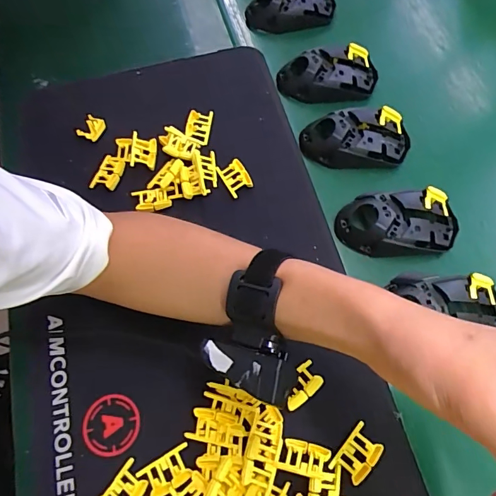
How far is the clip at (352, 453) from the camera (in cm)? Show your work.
Edge pixels: (363, 421), (329, 469)
Actual size ≈ 4.6 cm
Apparent size = sqrt((363 - 329)^2 + (469 - 421)^2) = 59 px
Focal length ≈ 420 px
Distance from the camera = focal length * actual size / apparent size = 420 * 4.6 / 59 = 32.7 cm
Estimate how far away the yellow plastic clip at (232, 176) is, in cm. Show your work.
Edge pixels: (216, 166), (237, 198)
Actual size ≈ 3.9 cm
Apparent size = sqrt((237 - 216)^2 + (198 - 166)^2) = 38 px
Distance from the camera = focal length * actual size / apparent size = 420 * 3.9 / 38 = 43.1 cm
